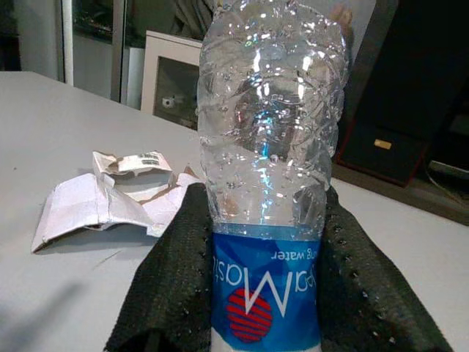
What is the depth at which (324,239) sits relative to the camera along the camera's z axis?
69 mm

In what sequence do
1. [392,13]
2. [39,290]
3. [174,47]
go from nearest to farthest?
[39,290], [392,13], [174,47]

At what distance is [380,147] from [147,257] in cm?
105.5

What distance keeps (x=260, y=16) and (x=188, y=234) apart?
5.8 centimetres

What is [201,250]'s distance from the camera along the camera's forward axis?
62mm

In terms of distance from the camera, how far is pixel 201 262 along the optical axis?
60mm

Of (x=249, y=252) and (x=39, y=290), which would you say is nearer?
(x=249, y=252)

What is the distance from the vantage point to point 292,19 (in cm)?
7.8

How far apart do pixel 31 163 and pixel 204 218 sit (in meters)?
0.453

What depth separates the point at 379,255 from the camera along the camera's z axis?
64 millimetres

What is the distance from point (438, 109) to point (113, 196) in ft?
3.099

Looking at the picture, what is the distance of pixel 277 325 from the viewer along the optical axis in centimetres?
6.4

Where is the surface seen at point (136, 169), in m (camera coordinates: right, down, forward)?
(-0.134, -0.005, 0.403)

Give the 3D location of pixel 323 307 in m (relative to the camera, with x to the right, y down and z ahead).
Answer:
(0.020, 0.031, 0.067)

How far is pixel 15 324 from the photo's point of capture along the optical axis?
220mm

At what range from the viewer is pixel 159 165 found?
423mm

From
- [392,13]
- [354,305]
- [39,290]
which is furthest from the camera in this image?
[392,13]

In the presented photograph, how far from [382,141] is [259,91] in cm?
102.5

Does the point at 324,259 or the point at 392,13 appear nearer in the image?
the point at 324,259

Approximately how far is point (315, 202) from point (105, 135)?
57.5 centimetres

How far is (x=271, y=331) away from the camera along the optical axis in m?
0.063

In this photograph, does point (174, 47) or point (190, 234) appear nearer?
point (190, 234)

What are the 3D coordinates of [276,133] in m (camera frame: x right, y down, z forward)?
(0.010, -0.009, 0.072)
